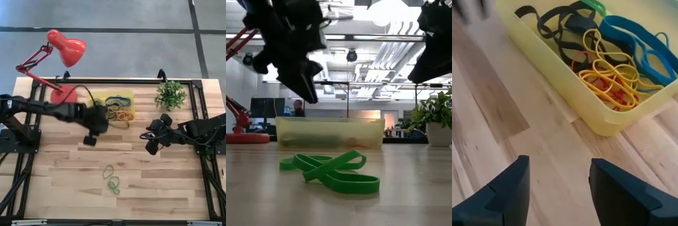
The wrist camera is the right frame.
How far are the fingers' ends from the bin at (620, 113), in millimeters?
117
